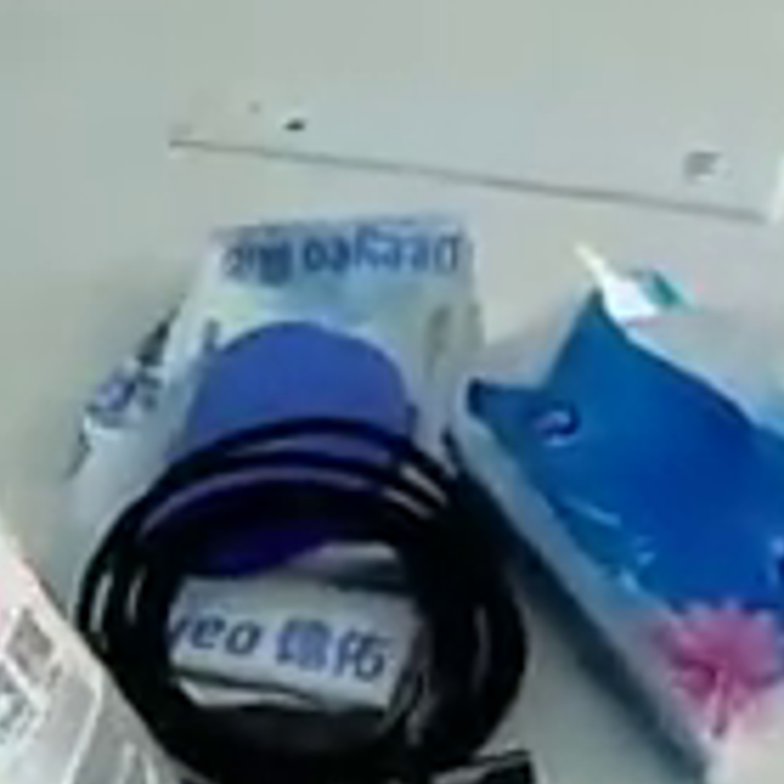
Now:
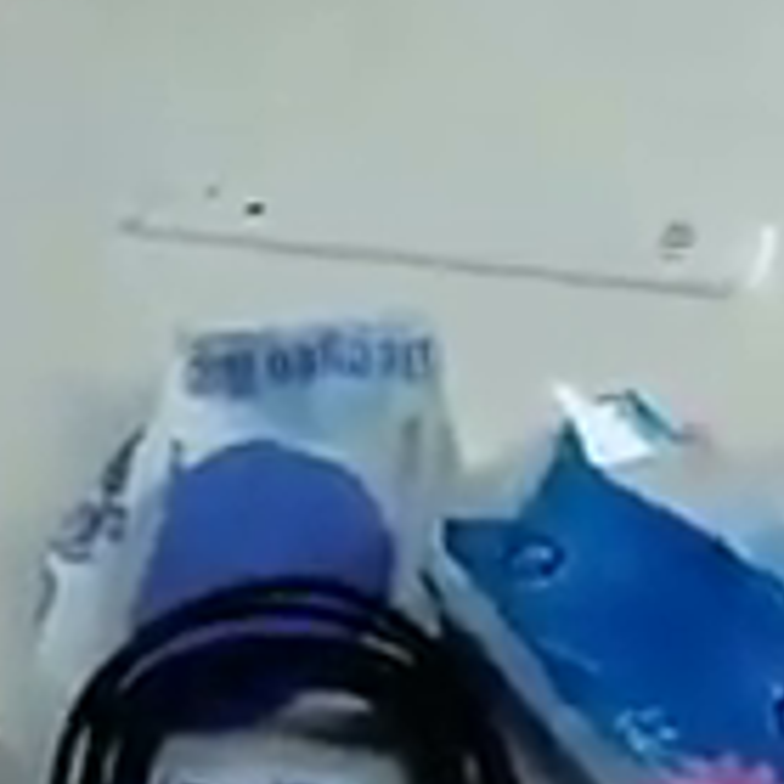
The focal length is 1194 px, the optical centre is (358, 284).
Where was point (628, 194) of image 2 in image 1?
[657, 123]
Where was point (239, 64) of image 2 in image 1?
[285, 1]
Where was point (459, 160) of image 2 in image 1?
[494, 90]
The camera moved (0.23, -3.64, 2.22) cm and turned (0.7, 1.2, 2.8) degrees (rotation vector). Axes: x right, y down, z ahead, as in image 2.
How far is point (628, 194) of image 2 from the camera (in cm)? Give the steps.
Match in image 1: (657, 123)
Lens distortion: too large to triangulate
Depth ≈ 57.6 cm
